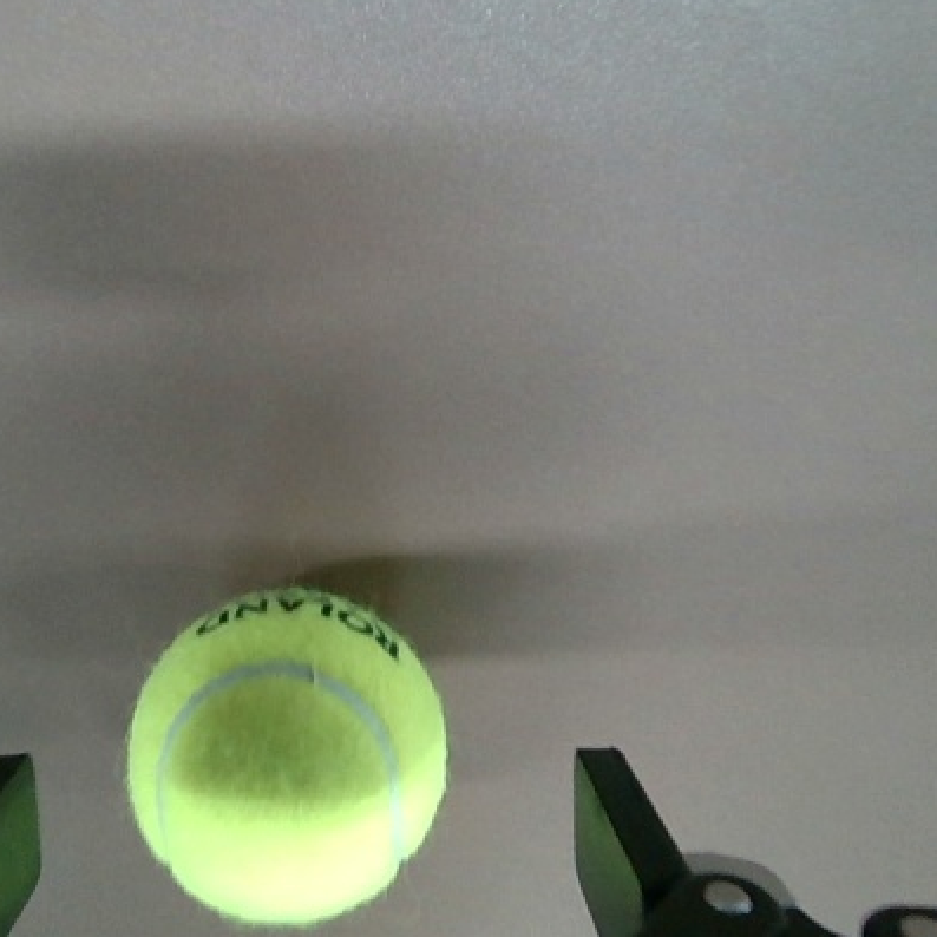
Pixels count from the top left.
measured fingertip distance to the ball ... 0.6 centimetres
